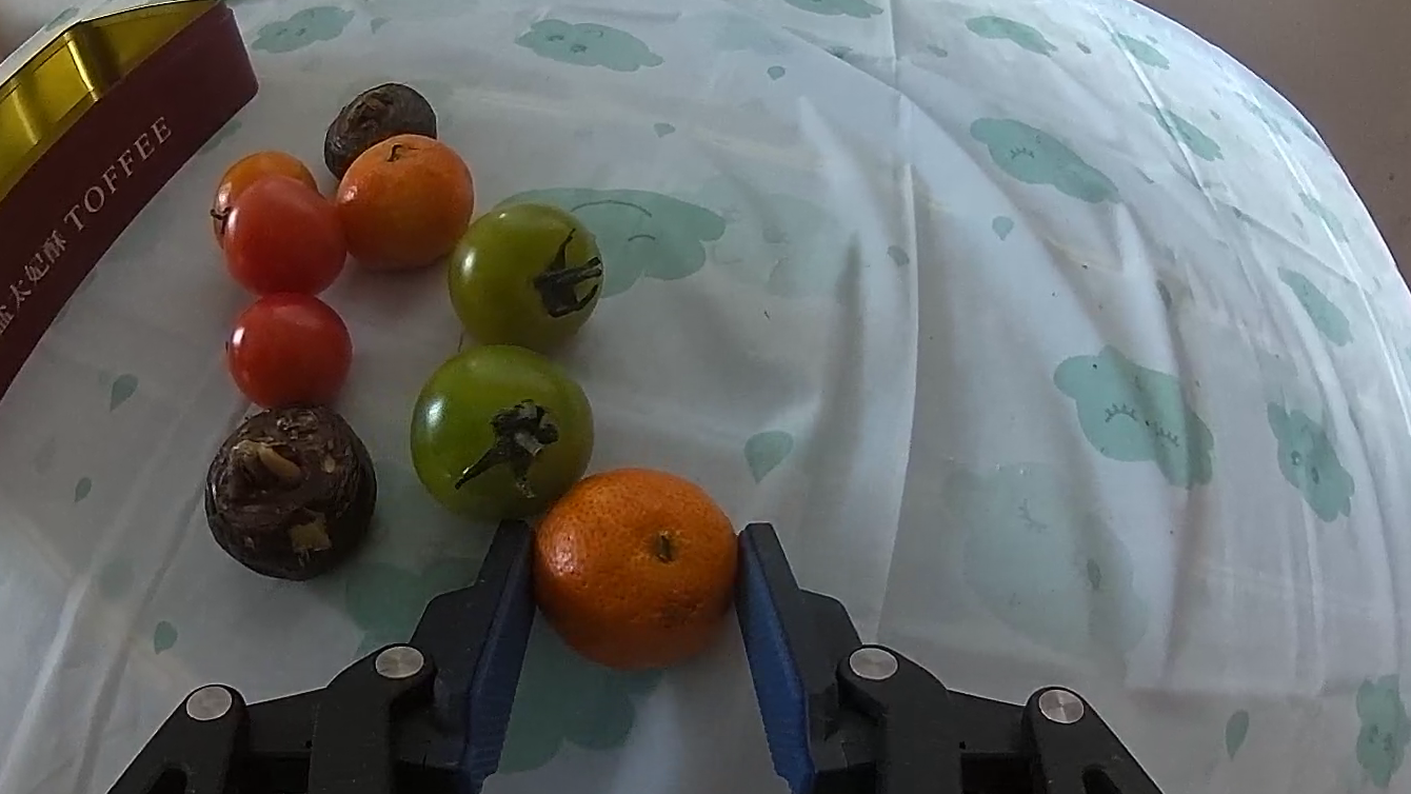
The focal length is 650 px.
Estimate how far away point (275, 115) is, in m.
0.23
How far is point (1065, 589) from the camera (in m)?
0.12
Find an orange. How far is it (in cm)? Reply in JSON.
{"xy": [632, 572], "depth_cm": 10.3}
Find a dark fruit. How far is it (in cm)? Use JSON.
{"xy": [293, 487], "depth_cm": 11.8}
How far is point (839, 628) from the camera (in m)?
0.09
